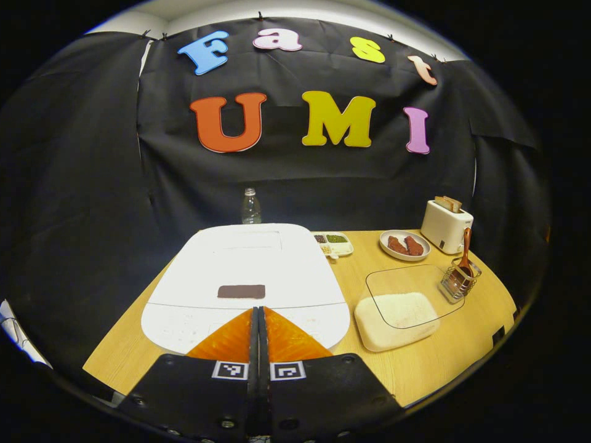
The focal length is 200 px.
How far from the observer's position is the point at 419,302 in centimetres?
34.1

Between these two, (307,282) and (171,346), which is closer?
(171,346)

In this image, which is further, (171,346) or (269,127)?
(269,127)

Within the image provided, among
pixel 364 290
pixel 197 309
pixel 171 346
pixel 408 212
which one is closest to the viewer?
pixel 171 346

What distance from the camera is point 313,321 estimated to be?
0.145m

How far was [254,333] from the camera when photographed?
3.81 inches

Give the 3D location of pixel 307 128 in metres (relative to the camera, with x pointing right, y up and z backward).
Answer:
(0.059, 0.408, -0.683)

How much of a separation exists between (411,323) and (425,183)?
31.56 inches

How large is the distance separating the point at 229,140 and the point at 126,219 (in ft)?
1.745

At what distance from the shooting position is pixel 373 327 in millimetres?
272

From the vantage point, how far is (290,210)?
0.817 m

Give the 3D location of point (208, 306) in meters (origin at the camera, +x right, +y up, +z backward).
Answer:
(-0.077, -0.089, -0.152)

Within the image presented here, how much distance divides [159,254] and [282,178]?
2.181 feet

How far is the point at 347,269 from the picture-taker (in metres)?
0.496

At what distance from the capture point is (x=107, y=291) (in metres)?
0.428

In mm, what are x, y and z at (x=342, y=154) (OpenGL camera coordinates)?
(200, 310, -749)

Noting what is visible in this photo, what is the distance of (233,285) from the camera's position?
0.187 metres

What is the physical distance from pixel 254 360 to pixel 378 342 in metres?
0.273

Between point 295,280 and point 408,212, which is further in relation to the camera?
point 408,212

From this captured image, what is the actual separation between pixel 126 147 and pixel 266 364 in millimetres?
847

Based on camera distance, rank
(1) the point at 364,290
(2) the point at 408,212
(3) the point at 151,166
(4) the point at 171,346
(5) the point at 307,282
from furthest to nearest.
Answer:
(2) the point at 408,212 → (3) the point at 151,166 → (1) the point at 364,290 → (5) the point at 307,282 → (4) the point at 171,346

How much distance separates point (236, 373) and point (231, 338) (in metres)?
0.039

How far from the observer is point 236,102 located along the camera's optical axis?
1.943 feet
